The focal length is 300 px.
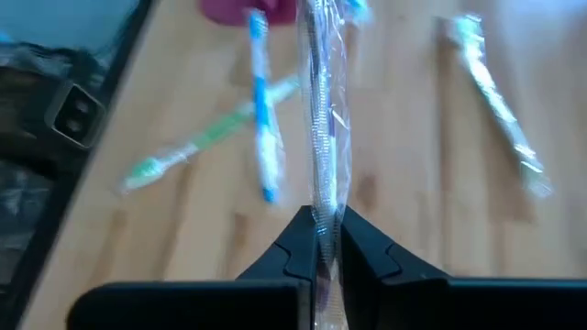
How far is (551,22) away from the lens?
1.132 feet

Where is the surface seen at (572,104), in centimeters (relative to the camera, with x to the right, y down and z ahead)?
(28.4, -6.3, 30.6)

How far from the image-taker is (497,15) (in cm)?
34.6

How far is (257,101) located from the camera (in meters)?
0.278

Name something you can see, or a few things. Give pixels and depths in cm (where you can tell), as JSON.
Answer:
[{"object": "clear-wrapped white toothbrush", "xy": [320, 137]}, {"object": "wooden table", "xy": [403, 137], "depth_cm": 28.4}]

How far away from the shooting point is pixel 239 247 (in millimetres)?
241

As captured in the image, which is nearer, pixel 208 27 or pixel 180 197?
pixel 180 197

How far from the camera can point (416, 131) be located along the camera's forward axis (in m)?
0.287

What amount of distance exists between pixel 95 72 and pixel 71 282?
0.194 meters

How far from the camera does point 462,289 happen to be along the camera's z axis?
0.035m

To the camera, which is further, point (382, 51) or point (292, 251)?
point (382, 51)

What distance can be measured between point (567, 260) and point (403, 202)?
14.4 centimetres

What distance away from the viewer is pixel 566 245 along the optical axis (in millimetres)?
253

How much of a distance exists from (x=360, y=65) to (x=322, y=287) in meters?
0.271

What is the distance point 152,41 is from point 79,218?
0.189m

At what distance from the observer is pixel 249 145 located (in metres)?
0.274

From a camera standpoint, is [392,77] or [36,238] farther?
[392,77]

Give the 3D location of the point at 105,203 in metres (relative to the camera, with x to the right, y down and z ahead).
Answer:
(-0.164, 0.033, 0.250)
